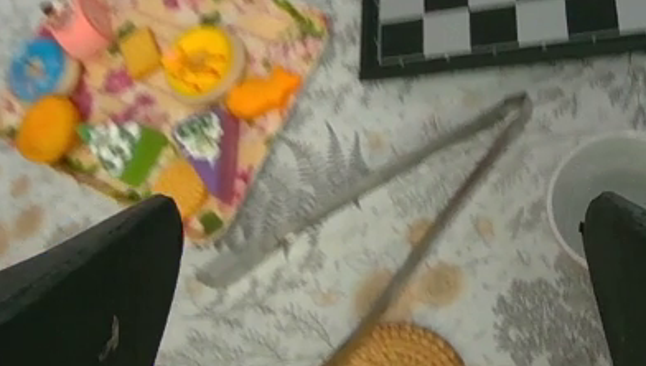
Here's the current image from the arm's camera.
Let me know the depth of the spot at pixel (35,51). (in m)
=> The depth is 0.666 metres.
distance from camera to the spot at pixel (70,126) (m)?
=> Looks like 0.628 metres.
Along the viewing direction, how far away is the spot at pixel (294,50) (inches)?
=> The camera is 23.5 inches from the spot at pixel (294,50).
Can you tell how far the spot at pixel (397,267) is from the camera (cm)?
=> It's about 51.2 centimetres away.
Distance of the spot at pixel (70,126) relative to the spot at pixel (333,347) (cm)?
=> About 30.1 centimetres apart.
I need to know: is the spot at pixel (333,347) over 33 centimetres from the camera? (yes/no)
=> Yes
